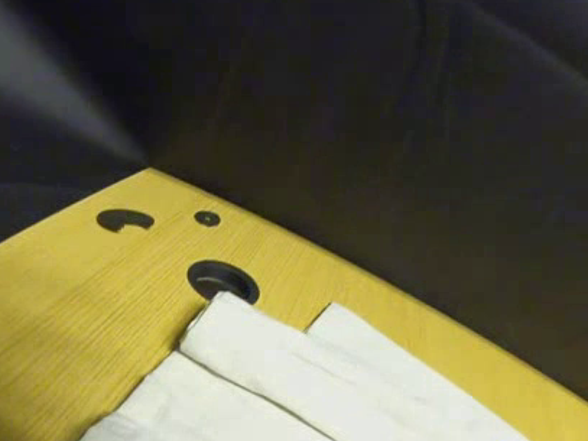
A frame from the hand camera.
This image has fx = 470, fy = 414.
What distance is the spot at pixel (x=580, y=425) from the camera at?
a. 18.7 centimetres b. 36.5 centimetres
b

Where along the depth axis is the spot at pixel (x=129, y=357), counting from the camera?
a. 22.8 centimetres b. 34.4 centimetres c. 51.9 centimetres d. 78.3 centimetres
a

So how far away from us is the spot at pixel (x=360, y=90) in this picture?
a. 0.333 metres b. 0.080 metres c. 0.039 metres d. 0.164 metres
a

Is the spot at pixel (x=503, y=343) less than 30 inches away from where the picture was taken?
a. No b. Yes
b

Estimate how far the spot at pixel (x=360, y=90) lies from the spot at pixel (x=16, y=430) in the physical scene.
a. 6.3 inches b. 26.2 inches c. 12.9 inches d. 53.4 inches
c

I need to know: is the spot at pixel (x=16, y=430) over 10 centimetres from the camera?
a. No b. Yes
b

